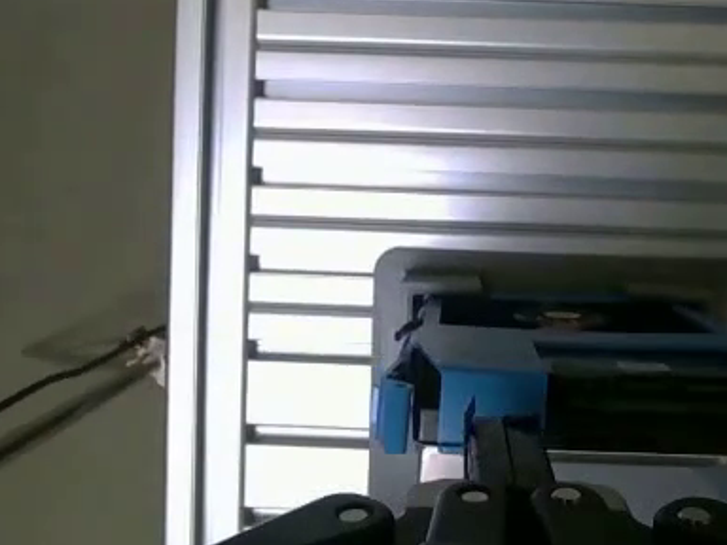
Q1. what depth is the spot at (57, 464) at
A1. 123.7 cm

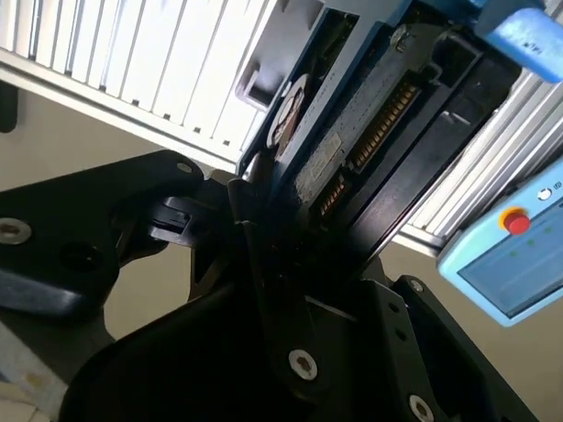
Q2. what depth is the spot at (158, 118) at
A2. 46.7 cm

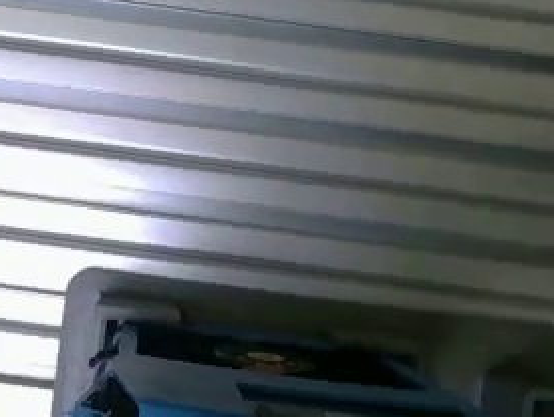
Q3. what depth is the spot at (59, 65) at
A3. 34.2 cm

